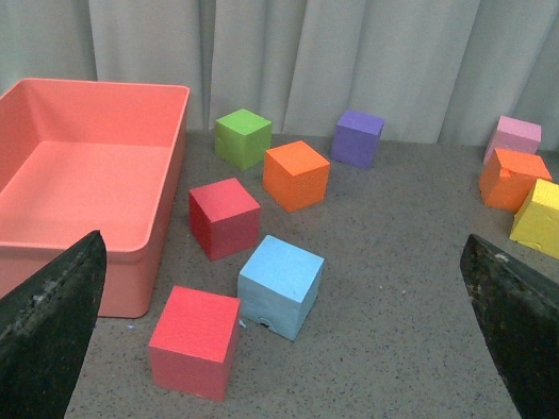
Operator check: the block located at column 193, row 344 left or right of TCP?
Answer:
Left, no doubt.
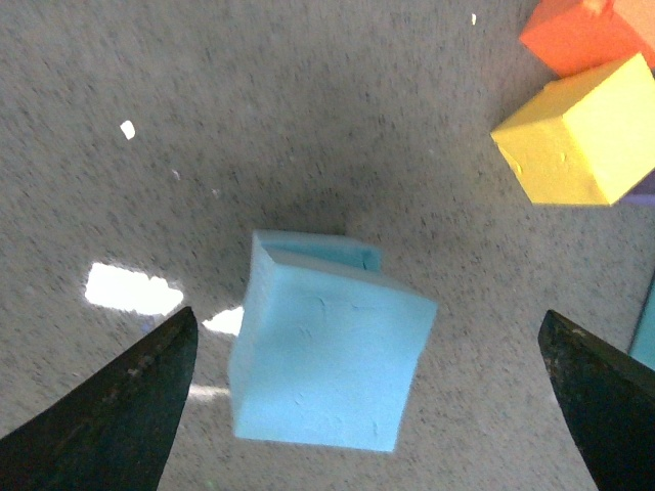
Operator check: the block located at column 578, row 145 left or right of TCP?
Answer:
Right, no doubt.
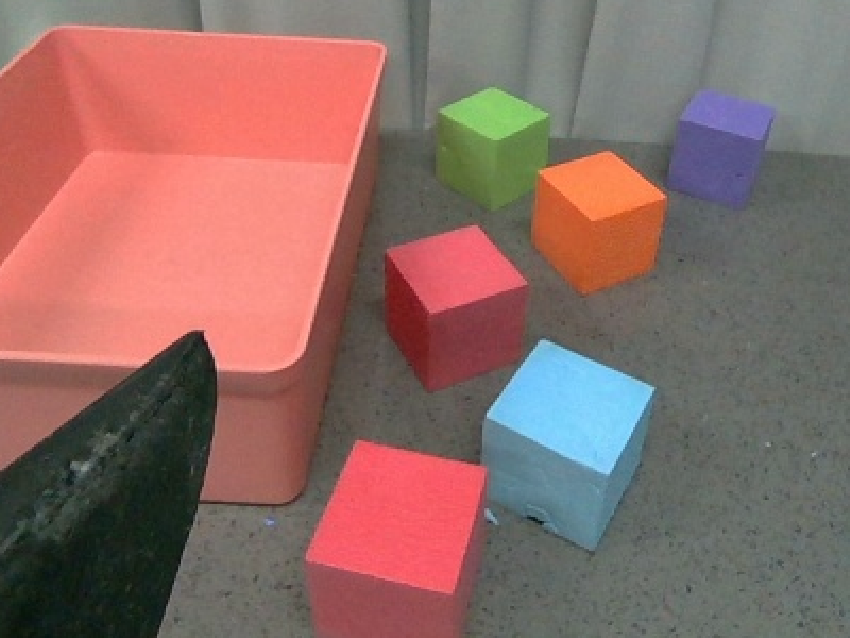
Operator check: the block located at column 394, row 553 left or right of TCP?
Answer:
Left, no doubt.
